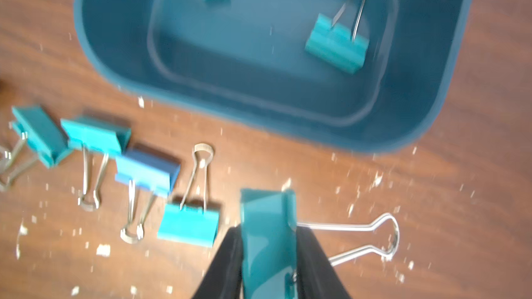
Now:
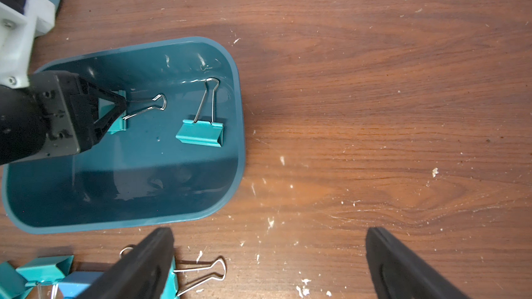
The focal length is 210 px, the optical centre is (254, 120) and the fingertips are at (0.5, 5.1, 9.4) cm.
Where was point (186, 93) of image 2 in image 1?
out of view
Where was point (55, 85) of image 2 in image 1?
out of view
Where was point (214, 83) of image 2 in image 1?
out of view
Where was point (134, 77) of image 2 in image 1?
out of view
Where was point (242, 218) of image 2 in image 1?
[346, 165]
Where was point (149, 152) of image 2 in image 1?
[254, 43]
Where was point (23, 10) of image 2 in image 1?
out of view
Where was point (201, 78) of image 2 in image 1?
out of view
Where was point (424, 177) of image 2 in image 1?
out of view
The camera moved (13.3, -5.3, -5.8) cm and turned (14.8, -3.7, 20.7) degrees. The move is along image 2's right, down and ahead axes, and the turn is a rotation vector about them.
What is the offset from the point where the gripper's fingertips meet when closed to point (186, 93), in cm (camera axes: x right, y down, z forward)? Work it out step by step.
Same point in image 1: out of view, so can't triangulate
Depth by eye ≈ 28.1 cm
Right of the camera ≈ -9.2 cm
Down from the camera ≈ -3.4 cm
From the fingertips = (right, down, depth) - fingertips = (-9.2, -3.4, 28.1) - (0.5, 5.1, 9.4) = (-9.7, -8.5, 18.7) cm
Between the fingers? no
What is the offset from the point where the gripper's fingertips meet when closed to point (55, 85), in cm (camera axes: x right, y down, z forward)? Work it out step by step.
Same point in image 1: out of view, so can't triangulate
Depth by eye ≈ 17.3 cm
Right of the camera ≈ -16.5 cm
Down from the camera ≈ -2.7 cm
From the fingertips = (right, down, depth) - fingertips = (-16.5, -2.7, 17.3) - (0.5, 5.1, 9.4) = (-17.0, -7.8, 7.9) cm
Between the fingers? no
